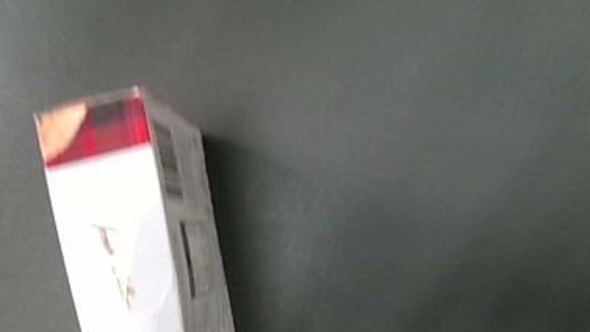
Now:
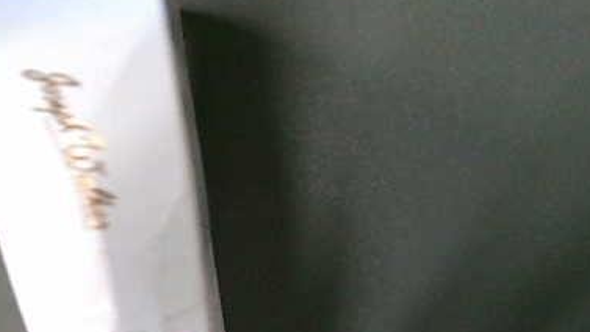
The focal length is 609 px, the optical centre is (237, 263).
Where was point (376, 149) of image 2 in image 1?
[331, 231]
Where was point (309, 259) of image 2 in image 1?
[289, 302]
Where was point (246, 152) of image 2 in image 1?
[246, 232]
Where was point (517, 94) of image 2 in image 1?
[419, 196]
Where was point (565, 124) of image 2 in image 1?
[449, 215]
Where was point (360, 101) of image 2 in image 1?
[320, 199]
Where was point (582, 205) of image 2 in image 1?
[461, 267]
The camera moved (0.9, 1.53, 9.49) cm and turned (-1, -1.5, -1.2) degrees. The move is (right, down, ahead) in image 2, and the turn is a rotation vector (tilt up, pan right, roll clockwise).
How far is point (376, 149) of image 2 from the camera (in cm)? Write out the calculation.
Same point in image 1: (331, 231)
Lens distortion: small
Corrected for the turn = (331, 231) rotated by (1, 1.5, 1.2) degrees = (348, 222)
Parallax in y = 222 - 149 = 73 px
Pixels from centre = 222 - 263 = -41 px
Depth = (focal length × move down - pixels from centre × move ahead) / parallax = (609 × 1.53 - (-41) × 9.49) / 73 = (931.77 - (-389.09)) / 73 = 1320.86 / 73 = 18.1 cm
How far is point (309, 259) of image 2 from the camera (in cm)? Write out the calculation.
Same point in image 1: (289, 302)
Lens distortion: small
Corrected for the turn = (289, 302) rotated by (1, 1.5, 1.2) degrees = (304, 293)
Parallax in y = 293 - 259 = 34 px
Pixels from centre = 293 - 263 = 30 px
Depth = (focal length × move down - pixels from centre × move ahead) / parallax = (609 × 1.53 - 30 × 9.49) / 34 = (931.77 - 284.7) / 34 = 647.07 / 34 = 19.0 cm
